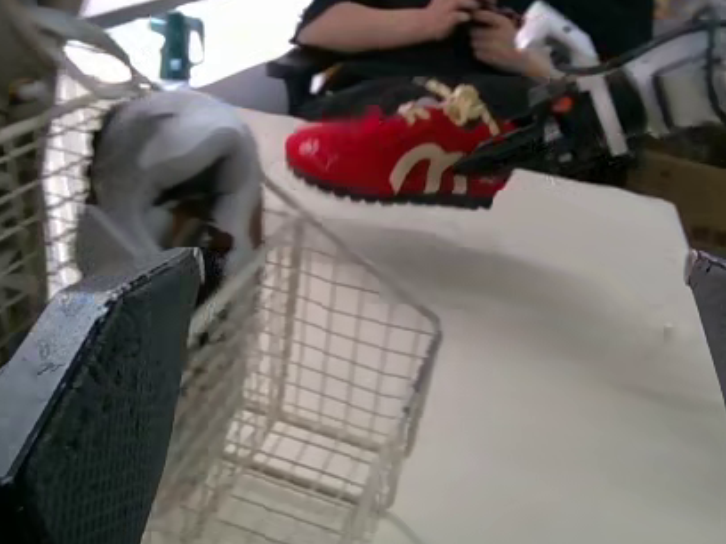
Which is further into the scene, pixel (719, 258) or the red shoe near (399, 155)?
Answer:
The red shoe near (399, 155)
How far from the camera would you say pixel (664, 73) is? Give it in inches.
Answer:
17.0 in
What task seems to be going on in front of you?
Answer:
A red shoe is being moved by another robot arm near a white wire rack.
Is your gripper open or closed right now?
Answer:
My gripper is open, with its jaws far apart at the left and right edges of the view.
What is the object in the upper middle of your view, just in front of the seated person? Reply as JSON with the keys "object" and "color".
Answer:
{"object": "shoe", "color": "red"}
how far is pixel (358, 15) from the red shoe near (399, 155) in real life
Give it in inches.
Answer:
31.2 in
